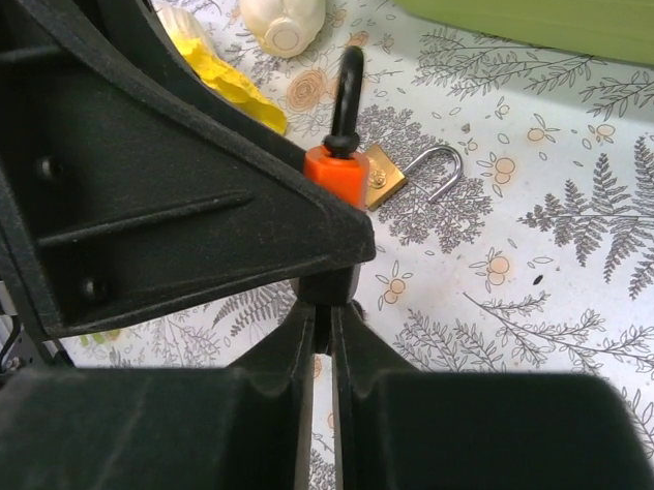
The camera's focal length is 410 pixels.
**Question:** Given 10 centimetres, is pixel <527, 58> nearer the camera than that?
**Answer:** no

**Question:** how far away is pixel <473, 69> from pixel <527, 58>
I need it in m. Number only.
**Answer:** 0.032

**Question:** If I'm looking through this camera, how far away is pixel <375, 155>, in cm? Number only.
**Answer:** 27.3

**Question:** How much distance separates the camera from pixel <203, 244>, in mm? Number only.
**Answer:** 105

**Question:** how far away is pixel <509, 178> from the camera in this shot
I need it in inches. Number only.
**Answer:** 9.3

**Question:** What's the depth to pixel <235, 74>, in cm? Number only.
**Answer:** 30.9

